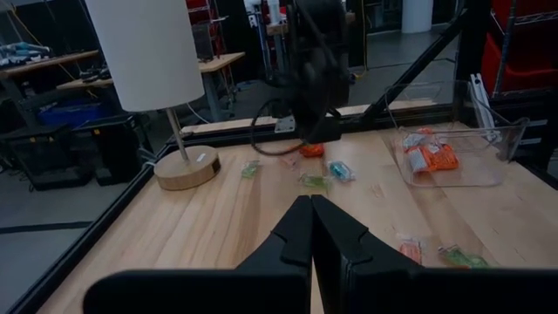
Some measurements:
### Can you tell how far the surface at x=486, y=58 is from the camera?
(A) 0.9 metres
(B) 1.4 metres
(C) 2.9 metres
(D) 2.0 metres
B

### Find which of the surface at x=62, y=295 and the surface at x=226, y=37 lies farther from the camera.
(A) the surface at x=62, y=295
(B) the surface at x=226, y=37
B

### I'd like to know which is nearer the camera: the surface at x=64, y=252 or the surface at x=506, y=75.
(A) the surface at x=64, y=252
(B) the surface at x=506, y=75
A

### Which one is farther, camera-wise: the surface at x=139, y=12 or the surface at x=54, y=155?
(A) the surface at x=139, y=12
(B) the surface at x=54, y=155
B

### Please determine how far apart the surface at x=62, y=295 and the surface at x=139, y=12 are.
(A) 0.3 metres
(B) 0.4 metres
B

